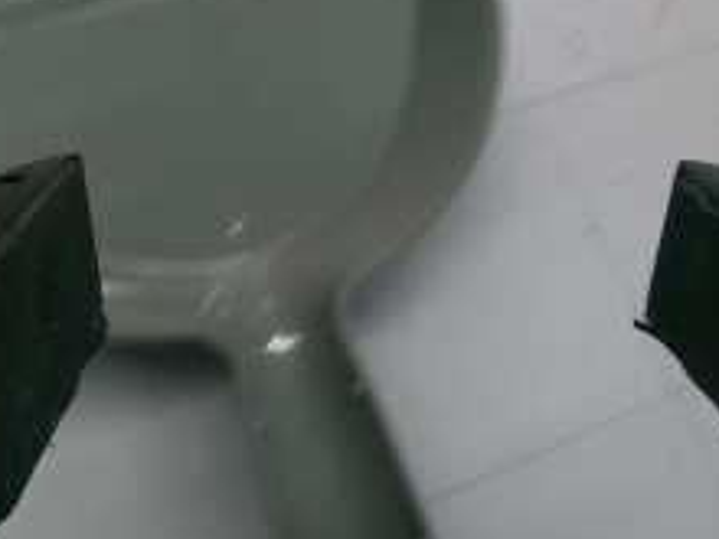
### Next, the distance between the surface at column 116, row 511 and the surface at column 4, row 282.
4.5 inches

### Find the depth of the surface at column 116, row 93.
7.8 inches

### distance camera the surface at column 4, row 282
2.9 inches

